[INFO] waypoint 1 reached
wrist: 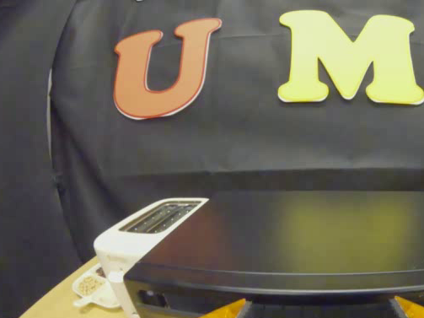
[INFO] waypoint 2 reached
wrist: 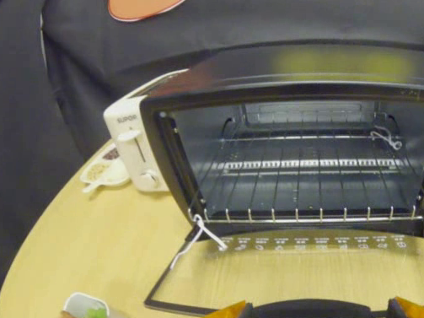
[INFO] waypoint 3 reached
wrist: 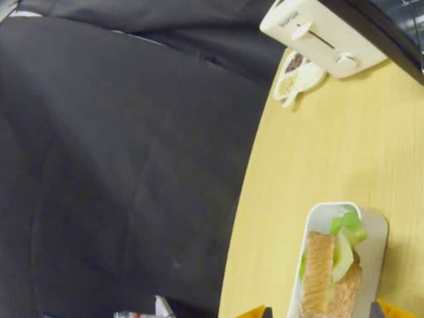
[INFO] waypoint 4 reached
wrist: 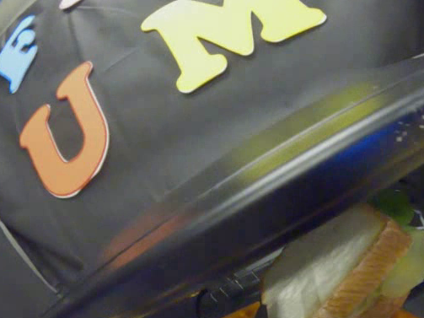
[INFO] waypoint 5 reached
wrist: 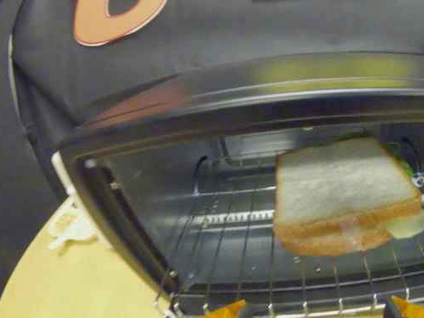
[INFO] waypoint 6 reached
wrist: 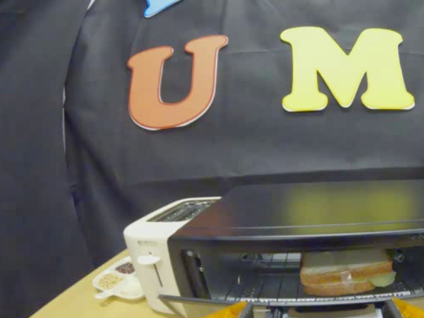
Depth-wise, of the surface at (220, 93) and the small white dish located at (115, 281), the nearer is the small white dish located at (115, 281).
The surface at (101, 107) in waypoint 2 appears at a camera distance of 75.5cm.
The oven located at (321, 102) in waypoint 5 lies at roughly 9.8cm from the camera.
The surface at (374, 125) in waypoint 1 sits 49.4cm from the camera.
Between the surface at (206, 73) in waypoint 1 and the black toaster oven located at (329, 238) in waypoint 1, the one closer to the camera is the black toaster oven located at (329, 238) in waypoint 1.
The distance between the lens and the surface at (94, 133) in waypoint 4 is 57.8cm.
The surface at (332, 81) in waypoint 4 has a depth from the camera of 47.9cm.
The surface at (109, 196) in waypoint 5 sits 17.0cm from the camera.
